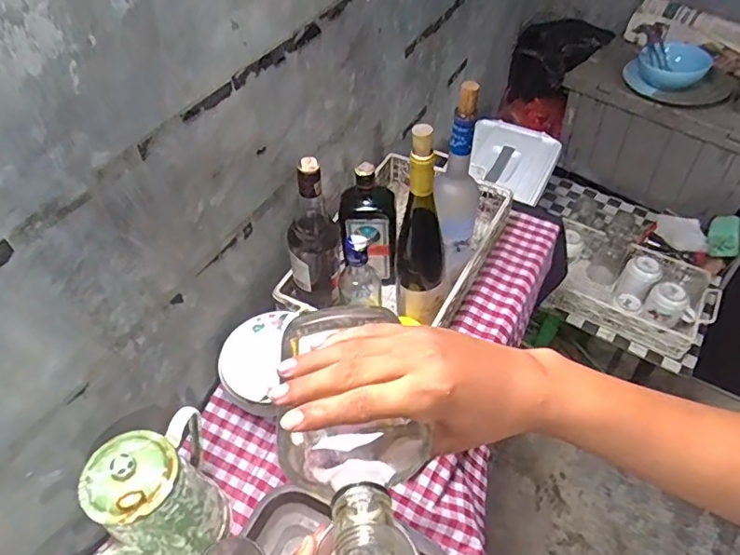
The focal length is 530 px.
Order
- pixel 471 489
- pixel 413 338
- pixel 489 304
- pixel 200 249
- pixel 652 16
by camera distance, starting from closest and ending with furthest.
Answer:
1. pixel 413 338
2. pixel 200 249
3. pixel 471 489
4. pixel 489 304
5. pixel 652 16

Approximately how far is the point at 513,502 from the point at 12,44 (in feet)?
4.801

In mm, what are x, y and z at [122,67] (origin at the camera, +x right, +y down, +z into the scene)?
(-225, -191, 477)

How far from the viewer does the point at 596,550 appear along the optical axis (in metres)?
1.373

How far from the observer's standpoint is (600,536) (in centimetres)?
138.7

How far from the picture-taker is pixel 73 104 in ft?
1.477

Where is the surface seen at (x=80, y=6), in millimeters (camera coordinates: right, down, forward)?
(-234, -218, 424)

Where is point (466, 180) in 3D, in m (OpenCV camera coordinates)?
(0.137, -0.138, 0.745)

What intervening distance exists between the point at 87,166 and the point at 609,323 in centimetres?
118.5

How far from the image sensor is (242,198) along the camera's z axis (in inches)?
28.07

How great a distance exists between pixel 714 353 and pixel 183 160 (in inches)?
66.83

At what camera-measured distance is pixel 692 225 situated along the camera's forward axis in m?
1.427

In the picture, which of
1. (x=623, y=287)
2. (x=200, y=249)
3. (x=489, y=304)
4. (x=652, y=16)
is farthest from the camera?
(x=652, y=16)

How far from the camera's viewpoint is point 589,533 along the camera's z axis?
1394 mm

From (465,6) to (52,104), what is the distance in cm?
100.4

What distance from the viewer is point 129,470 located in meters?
0.526

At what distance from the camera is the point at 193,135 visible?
1.929ft

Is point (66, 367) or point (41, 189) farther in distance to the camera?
point (66, 367)

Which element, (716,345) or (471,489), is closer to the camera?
(471,489)

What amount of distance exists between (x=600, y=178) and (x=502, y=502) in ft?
3.387

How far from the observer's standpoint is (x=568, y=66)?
5.659 feet

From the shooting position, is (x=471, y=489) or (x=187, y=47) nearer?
(x=187, y=47)

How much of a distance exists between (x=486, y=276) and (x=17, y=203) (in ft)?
2.318
